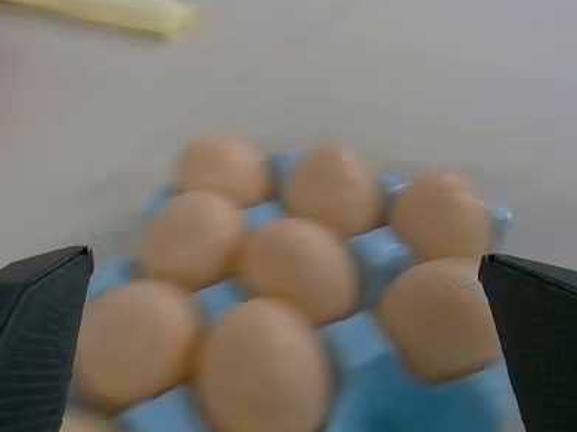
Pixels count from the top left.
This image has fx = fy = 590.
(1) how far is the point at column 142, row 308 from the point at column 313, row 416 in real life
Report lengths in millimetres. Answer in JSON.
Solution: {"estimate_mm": 63}
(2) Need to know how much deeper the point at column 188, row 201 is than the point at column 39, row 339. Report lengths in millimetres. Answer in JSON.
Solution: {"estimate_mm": 145}
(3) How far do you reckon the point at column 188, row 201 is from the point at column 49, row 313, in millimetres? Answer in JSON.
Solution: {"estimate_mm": 142}
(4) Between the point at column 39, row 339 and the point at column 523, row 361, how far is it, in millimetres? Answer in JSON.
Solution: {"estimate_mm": 71}
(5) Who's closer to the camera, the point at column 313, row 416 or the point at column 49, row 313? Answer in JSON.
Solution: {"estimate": "point at column 49, row 313"}
